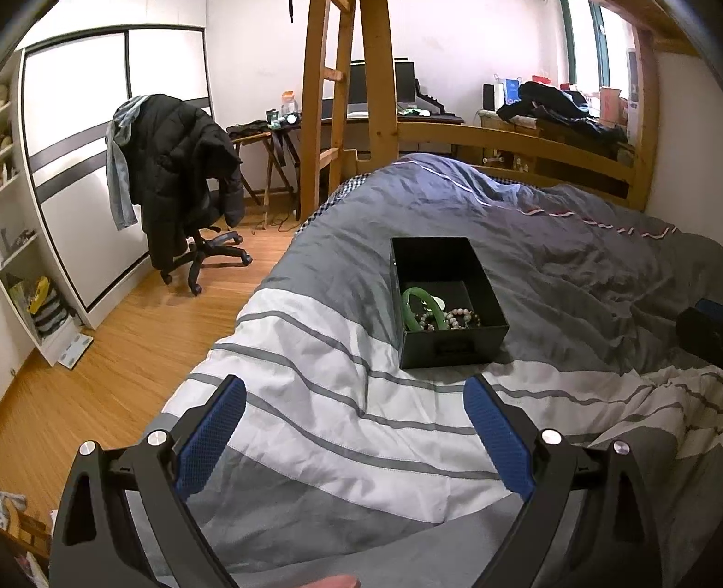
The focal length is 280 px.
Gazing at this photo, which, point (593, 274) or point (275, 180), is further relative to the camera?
point (275, 180)

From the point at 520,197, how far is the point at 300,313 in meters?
0.69

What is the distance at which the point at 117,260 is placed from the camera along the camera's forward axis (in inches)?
54.69

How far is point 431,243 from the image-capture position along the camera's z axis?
0.40 meters

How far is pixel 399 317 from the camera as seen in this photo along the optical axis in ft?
1.02

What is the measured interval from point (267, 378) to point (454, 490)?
197 mm

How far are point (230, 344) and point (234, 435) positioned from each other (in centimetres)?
10.8

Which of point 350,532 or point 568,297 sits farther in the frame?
point 568,297

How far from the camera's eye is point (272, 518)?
6.23 inches

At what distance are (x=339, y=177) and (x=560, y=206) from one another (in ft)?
2.40

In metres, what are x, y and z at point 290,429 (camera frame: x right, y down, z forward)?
(-0.059, 0.112, 0.212)

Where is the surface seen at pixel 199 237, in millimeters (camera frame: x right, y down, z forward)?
(-949, -339, 1457)

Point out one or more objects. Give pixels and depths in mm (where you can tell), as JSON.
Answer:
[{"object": "wooden ladder", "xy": [312, 104], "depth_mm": 580}, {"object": "office chair", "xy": [207, 245], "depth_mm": 1494}, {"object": "white wardrobe", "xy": [82, 84]}, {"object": "small white disc", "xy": [439, 302], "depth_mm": 389}, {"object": "black open-topped box", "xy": [452, 351], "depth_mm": 299}, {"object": "black puffer jacket", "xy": [184, 153], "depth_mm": 936}]

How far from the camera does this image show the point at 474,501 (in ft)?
0.60

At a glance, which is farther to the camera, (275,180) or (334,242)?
(275,180)

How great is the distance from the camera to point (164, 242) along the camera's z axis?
1116mm

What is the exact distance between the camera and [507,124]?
3.861ft

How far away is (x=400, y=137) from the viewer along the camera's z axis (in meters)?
0.88
